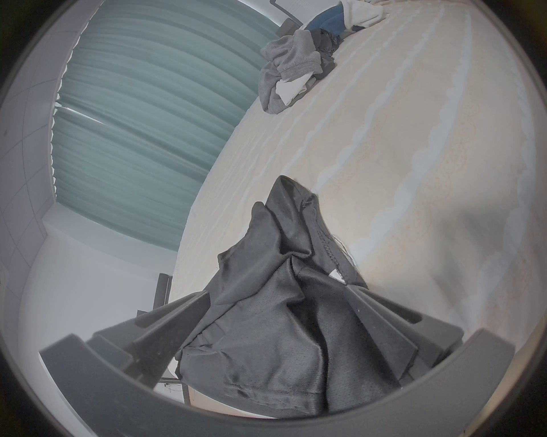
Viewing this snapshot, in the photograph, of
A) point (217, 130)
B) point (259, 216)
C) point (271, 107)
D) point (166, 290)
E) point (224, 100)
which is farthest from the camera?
point (166, 290)

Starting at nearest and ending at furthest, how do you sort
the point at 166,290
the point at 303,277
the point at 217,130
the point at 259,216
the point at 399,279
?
the point at 399,279
the point at 303,277
the point at 259,216
the point at 217,130
the point at 166,290

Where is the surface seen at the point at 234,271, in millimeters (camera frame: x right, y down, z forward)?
(-54, 74, 197)

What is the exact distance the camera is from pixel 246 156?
1.334ft

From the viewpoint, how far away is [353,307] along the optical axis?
7.6cm

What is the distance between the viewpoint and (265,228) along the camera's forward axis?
6.49 inches

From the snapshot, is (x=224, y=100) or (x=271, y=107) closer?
(x=271, y=107)

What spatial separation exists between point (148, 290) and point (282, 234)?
107.44 inches

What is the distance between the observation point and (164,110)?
101.7 cm

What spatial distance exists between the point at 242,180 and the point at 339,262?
0.987 ft

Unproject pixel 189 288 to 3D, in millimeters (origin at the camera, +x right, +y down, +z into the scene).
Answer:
(-279, 235, 429)

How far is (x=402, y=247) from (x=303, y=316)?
0.08 meters

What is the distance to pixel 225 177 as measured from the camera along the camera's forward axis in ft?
1.77

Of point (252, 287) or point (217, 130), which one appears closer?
point (252, 287)

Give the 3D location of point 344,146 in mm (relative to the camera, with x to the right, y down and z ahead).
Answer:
(74, -76, 137)

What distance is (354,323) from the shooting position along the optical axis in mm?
71

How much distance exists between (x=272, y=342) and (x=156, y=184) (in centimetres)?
204.1

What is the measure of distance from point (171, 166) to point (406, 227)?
1.91 m

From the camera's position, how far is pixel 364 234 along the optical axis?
0.316 feet

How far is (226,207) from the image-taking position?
0.38 m

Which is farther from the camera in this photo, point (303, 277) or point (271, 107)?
point (271, 107)

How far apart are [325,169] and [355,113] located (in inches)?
3.22

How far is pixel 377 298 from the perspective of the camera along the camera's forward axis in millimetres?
63
